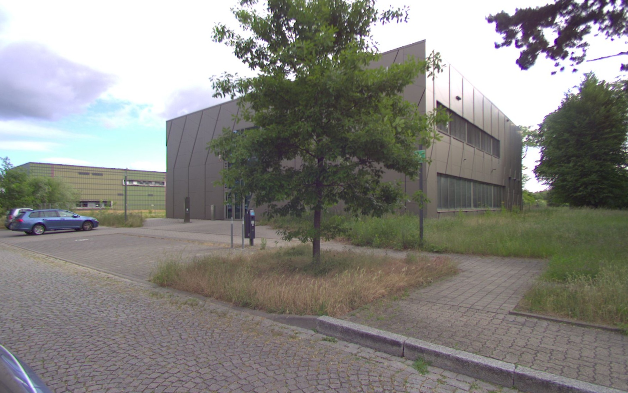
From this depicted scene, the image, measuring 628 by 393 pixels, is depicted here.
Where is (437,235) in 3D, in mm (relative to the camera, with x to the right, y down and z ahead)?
(4357, 1317, 12551)

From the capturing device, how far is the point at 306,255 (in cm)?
1030

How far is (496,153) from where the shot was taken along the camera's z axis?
3244cm

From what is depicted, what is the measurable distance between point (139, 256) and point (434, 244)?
31.4 feet

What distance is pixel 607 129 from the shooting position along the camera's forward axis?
42.6 meters

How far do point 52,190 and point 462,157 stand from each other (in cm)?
6568

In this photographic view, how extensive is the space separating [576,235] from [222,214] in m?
24.3

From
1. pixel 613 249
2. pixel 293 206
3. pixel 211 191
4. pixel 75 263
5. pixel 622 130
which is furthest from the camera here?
pixel 622 130

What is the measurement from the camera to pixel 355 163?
6.49 m

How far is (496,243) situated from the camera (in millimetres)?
11072

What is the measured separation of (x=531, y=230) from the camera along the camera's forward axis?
1439 centimetres

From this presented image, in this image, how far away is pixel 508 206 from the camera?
35463mm

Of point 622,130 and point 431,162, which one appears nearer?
point 431,162

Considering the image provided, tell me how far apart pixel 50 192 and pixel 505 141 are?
224ft

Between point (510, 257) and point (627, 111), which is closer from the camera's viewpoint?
point (510, 257)

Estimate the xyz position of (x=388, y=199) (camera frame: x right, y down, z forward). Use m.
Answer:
(1.76, 0.07, 8.34)

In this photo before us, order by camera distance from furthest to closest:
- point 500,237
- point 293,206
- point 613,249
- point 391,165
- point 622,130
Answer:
point 622,130 → point 500,237 → point 613,249 → point 293,206 → point 391,165

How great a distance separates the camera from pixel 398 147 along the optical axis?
5.70 m

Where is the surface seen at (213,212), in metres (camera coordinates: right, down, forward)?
(-8.53, 1.34, 29.55)

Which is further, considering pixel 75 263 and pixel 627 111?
pixel 627 111

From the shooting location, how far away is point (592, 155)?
134 feet

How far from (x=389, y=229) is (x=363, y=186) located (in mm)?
5590

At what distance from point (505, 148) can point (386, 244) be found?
28554 mm
